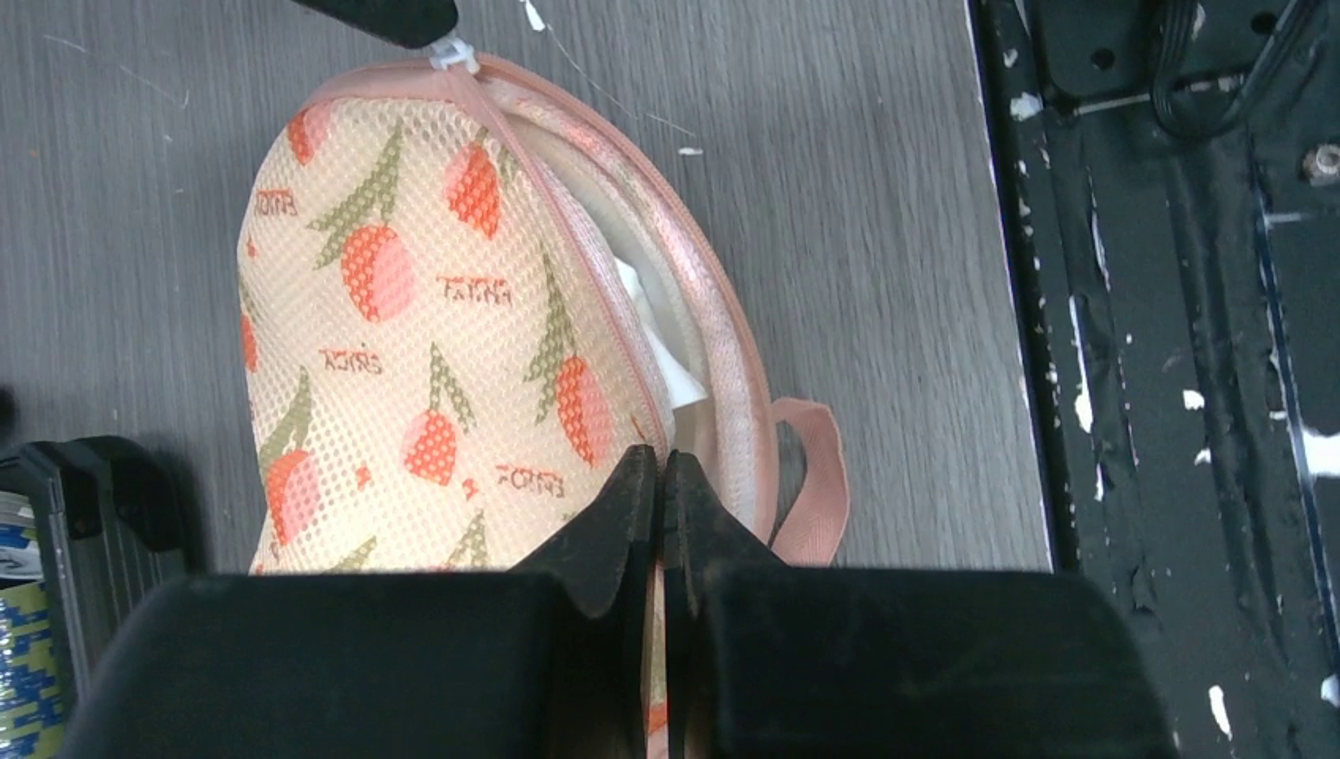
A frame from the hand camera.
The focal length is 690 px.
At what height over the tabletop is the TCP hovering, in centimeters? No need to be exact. 9cm.
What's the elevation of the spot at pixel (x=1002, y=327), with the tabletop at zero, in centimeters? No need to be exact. 0cm.
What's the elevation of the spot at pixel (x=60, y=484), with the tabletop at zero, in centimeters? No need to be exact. 6cm.
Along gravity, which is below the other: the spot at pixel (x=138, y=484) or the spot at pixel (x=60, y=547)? The spot at pixel (x=138, y=484).
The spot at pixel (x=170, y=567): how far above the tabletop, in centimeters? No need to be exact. 2cm.
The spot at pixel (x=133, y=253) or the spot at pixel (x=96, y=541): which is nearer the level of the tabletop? The spot at pixel (x=133, y=253).
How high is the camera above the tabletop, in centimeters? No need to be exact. 23cm.
